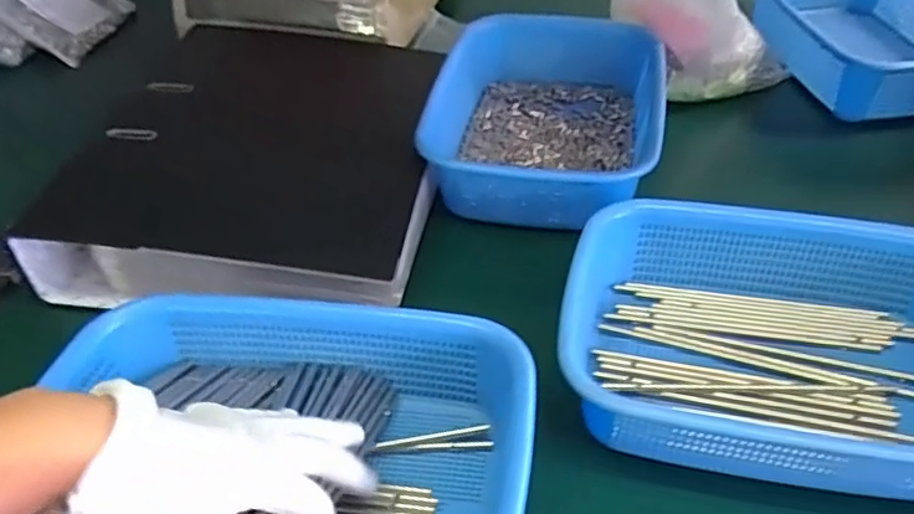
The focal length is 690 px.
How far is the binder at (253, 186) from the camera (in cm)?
65.8
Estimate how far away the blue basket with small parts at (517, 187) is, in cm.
68.8
